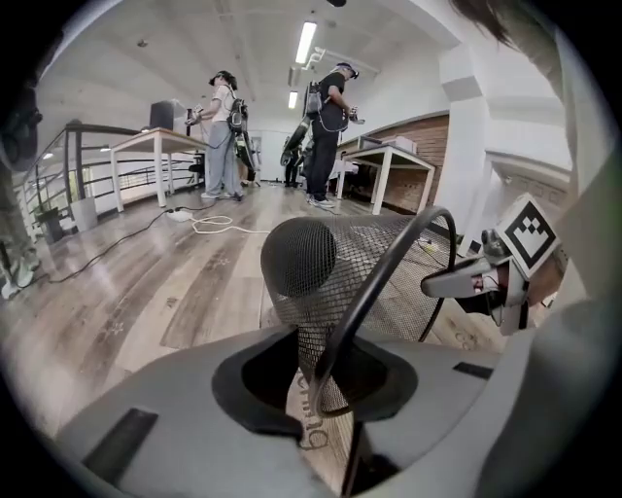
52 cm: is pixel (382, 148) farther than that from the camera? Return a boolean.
true
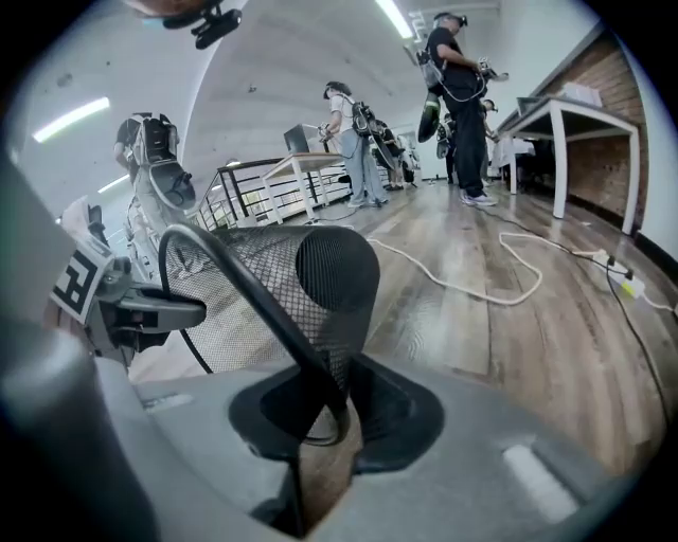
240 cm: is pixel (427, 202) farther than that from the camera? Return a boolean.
false
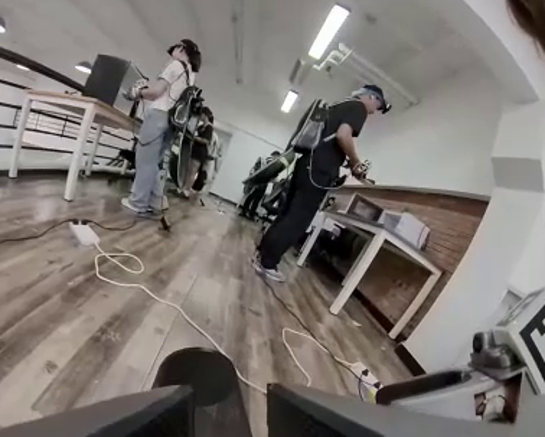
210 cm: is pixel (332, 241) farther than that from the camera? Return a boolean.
true
